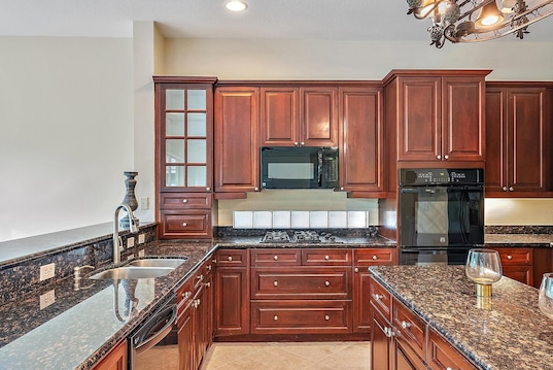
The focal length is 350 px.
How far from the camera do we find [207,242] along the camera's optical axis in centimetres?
325

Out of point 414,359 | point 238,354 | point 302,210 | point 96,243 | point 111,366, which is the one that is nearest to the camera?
point 111,366

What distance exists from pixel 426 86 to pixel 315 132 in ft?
3.51

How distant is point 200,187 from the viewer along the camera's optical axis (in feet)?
11.1

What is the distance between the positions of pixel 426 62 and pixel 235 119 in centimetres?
215

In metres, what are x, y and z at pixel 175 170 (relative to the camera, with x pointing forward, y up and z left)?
(3.41, 0.14, 0.96)

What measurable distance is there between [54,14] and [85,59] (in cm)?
53

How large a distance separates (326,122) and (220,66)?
1.30m

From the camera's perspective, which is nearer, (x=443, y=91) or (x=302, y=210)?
(x=443, y=91)

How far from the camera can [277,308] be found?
10.4 ft

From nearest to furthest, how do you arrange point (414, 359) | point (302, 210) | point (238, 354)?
point (414, 359) < point (238, 354) < point (302, 210)

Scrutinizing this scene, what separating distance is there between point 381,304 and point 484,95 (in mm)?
2338

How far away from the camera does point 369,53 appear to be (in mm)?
3812

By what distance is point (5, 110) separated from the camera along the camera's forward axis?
3693 millimetres

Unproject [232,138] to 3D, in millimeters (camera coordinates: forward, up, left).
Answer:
(3444, 446, 426)

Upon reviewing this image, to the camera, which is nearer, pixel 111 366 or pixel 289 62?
pixel 111 366

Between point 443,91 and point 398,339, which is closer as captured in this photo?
point 398,339

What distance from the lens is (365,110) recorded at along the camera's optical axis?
3461 mm

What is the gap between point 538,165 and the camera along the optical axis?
3.47 m

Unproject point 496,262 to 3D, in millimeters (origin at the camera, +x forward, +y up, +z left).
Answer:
(1472, -326, -930)

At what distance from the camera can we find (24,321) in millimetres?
1336

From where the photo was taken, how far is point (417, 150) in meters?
3.16

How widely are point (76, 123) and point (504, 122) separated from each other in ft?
14.2
